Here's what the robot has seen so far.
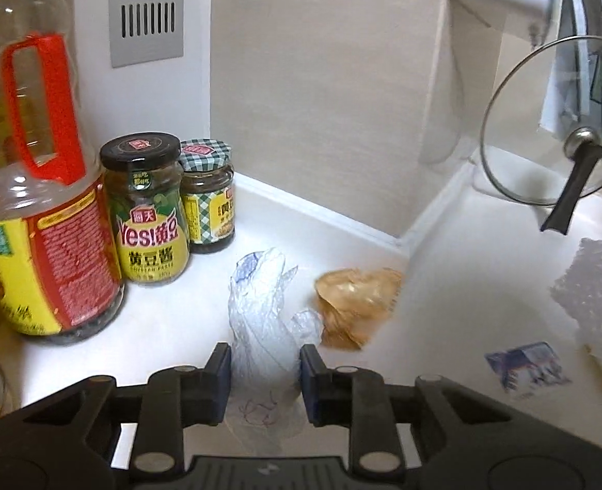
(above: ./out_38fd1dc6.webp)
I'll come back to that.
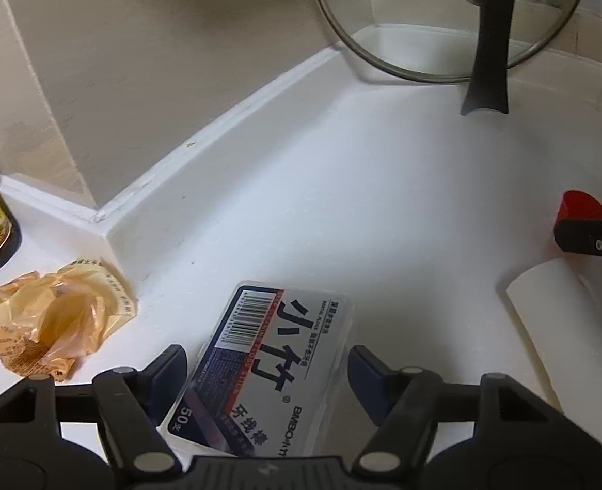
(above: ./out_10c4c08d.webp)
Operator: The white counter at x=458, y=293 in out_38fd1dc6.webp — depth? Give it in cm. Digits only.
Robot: 36.2
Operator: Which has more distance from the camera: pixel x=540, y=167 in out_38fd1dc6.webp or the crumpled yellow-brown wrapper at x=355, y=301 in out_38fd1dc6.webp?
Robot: pixel x=540, y=167 in out_38fd1dc6.webp
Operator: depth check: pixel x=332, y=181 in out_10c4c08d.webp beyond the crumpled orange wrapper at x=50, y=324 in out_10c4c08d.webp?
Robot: Yes.
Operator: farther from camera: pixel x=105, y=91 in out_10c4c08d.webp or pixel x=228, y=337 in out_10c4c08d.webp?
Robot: pixel x=105, y=91 in out_10c4c08d.webp
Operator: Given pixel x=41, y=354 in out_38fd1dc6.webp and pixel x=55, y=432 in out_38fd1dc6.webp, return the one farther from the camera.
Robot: pixel x=41, y=354 in out_38fd1dc6.webp
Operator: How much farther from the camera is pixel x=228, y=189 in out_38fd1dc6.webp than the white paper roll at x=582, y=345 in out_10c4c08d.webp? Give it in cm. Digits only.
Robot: 21.3
